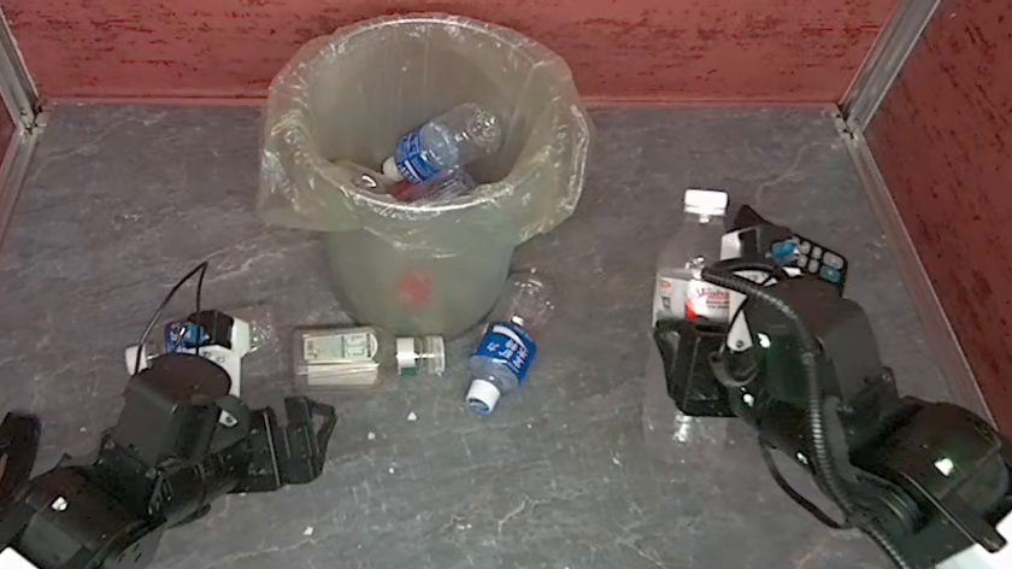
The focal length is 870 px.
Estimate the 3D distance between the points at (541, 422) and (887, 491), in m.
0.475
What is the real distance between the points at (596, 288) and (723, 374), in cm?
42.3
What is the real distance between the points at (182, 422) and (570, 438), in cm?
48.5
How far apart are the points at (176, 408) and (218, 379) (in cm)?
5.0
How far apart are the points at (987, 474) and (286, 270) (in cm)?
74.7
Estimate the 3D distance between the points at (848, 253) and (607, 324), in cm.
32.8
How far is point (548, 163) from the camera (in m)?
0.798
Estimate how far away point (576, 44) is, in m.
1.183
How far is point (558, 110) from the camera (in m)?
0.836
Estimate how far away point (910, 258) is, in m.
1.145
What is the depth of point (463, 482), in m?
0.905
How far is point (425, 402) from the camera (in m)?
0.957
